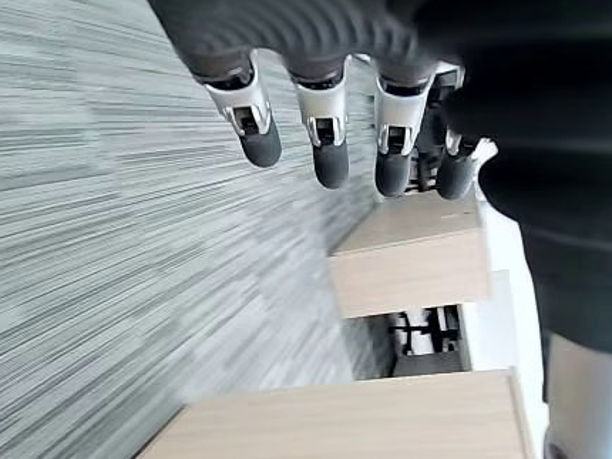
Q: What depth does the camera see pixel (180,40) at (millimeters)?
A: 95
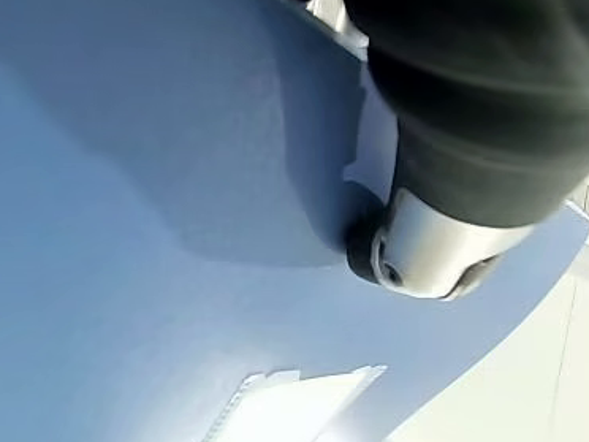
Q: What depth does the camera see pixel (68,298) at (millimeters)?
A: 100
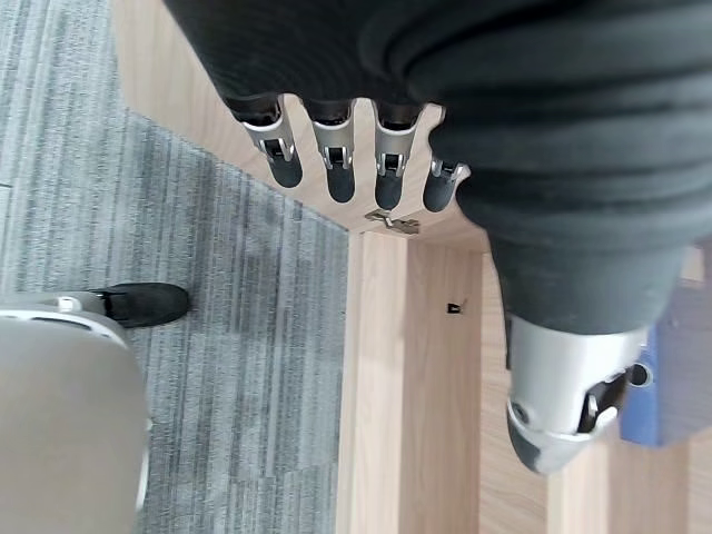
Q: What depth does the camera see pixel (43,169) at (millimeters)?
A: 494
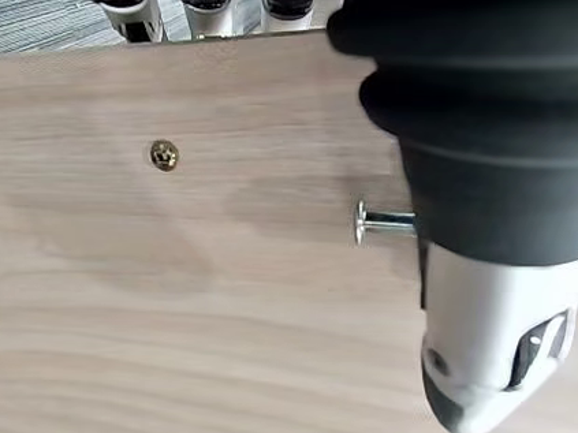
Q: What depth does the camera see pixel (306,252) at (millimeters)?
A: 138
